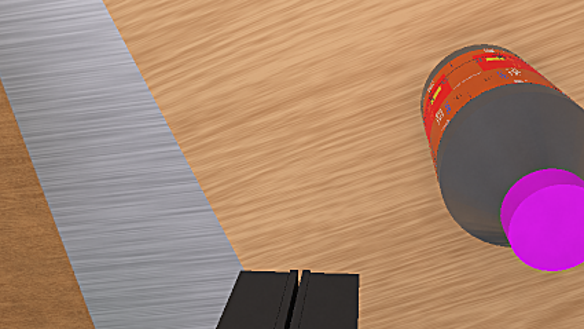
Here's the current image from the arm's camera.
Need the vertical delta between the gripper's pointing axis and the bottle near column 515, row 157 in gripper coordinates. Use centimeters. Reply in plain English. 1.3 centimeters up.
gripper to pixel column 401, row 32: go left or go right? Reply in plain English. Going by the photo, right.
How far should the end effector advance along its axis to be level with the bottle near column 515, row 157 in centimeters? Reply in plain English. 7.5 centimeters or so.
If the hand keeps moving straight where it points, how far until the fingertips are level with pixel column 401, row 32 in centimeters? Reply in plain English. Around 20.3 centimeters forward.
